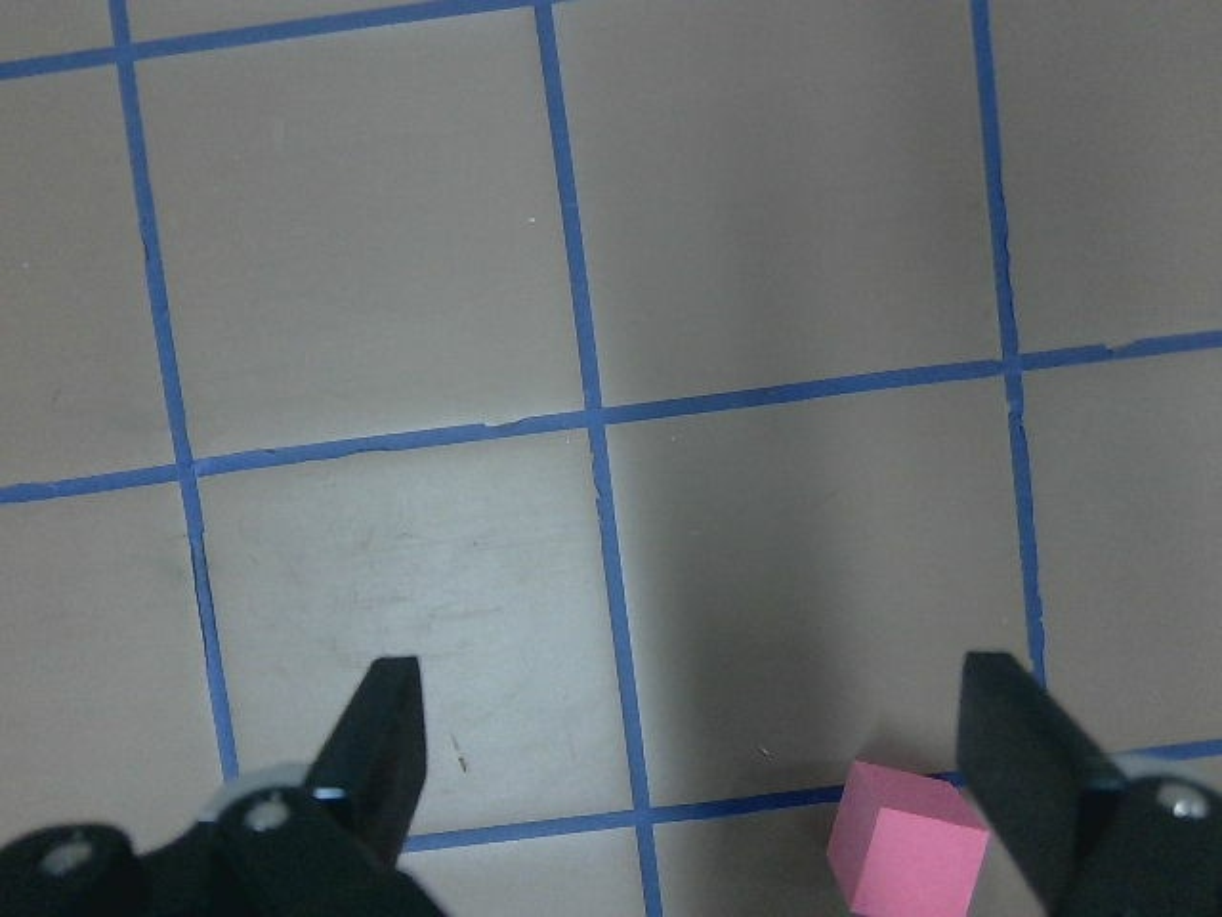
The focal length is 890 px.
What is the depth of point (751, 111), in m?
0.50
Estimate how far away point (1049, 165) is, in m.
0.50
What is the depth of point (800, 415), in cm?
50.8
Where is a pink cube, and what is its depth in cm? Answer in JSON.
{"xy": [905, 851], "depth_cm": 46.4}
